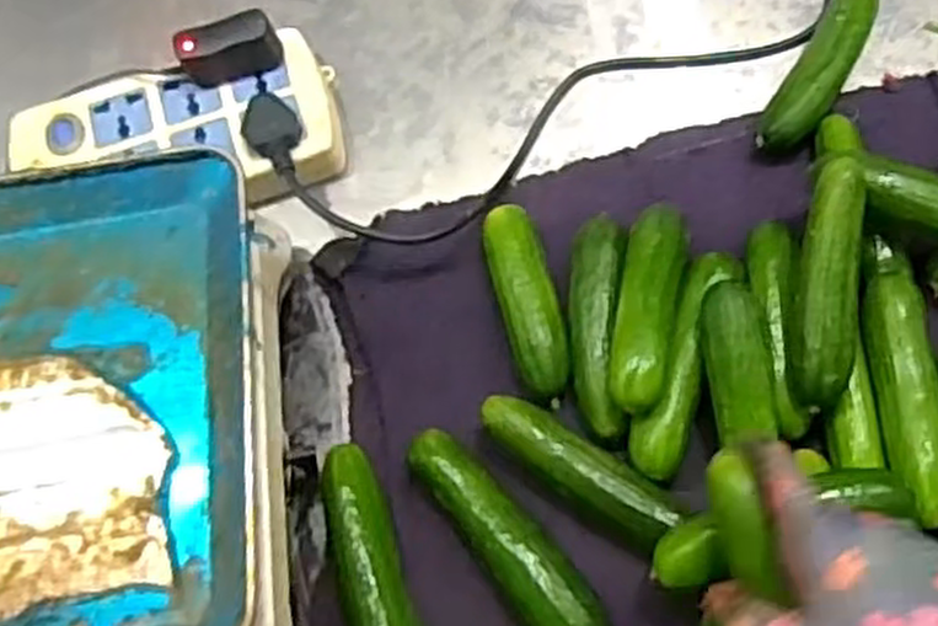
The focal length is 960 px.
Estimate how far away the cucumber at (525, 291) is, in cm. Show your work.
Edges: (500, 205), (556, 400)
Real span ≈ 11.2 cm
Apparent span = √((556 - 500)² + (400 - 205)²) = 203 px
Distance = focal length · real span / apparent span = 960 · 11.2 / 203 = 53.0 cm
